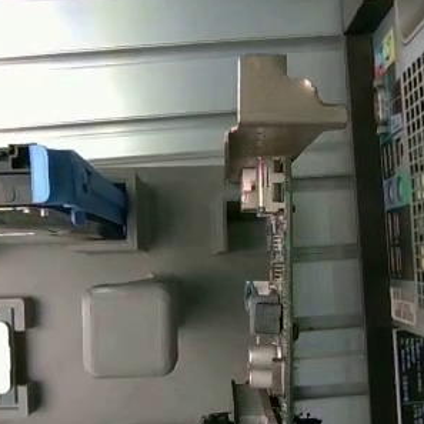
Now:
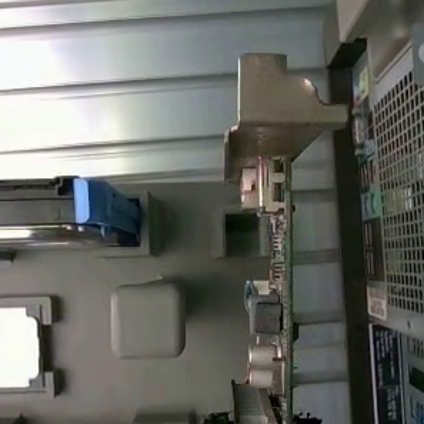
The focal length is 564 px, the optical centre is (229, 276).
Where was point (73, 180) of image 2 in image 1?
[29, 149]
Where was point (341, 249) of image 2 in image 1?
[361, 243]
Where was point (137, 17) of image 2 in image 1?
out of view
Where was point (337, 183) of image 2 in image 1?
[356, 167]
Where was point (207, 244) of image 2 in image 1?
[206, 238]
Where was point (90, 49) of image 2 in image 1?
[71, 13]
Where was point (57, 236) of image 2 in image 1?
[17, 223]
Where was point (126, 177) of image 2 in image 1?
[116, 161]
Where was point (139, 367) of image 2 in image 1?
[127, 379]
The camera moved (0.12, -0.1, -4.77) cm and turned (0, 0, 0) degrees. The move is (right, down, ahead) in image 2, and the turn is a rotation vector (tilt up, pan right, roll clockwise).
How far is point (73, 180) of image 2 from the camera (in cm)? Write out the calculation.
Match in image 1: (29, 149)
Lens distortion: small
Corrected for the turn = (29, 149) rotated by (0, 0, 0) degrees = (29, 149)
Disparity in x = 29 - 73 = -44 px
Pixels from centre = 29 - 229 = -200 px
Depth = (focal length * move right - pixels from centre * move ahead) / disparity = (564 * 0.12 - (-200) * (-4.77)) / (-44) = (67.68 - 954) / (-44) = -886.32 / (-44) = 20.1 cm
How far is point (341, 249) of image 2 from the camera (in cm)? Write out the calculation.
Match in image 1: (361, 243)
Lens distortion: small
Corrected for the turn = (361, 243) rotated by (0, 0, 0) degrees = (361, 243)
Disparity in x = 361 - 341 = 20 px
Pixels from centre = 361 - 229 = 132 px
Depth = (focal length * move right - pixels from centre * move ahead) / disparity = (564 * 0.12 - 132 * (-4.77)) / 20 = (67.68 - (-629.64)) / 20 = 697.32 / 20 = 34.9 cm
